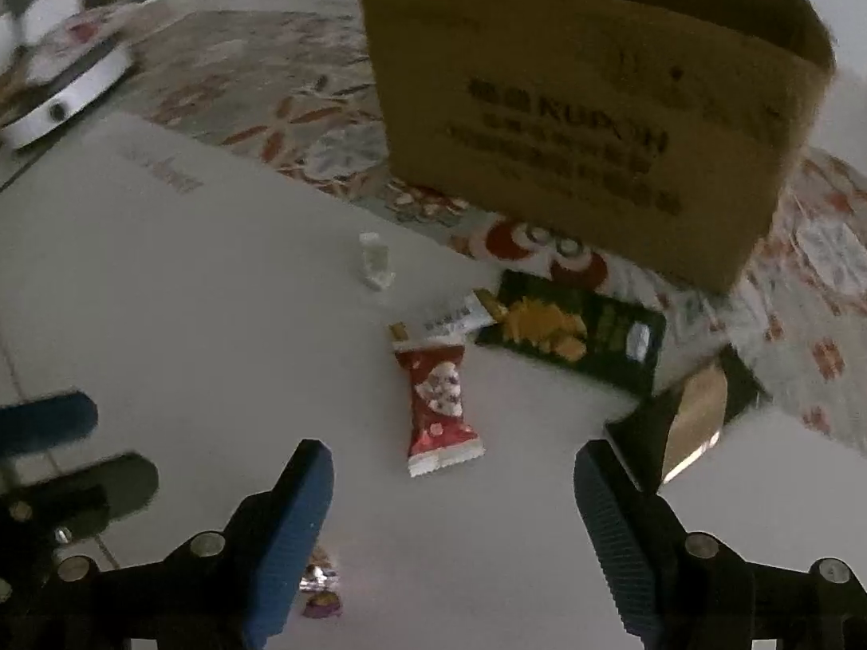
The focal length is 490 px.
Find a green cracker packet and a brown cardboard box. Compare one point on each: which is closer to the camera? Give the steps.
Green cracker packet: pixel (599, 336), depth ≈ 23.2 cm
Brown cardboard box: pixel (621, 96), depth ≈ 19.0 cm
Compare the depths: 19.0 < 23.2
Closer to the camera: brown cardboard box
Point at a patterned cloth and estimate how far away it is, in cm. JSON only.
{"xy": [829, 315], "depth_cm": 23.8}
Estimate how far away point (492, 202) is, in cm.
29.3
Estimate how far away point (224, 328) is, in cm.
26.6
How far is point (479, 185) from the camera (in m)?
0.287
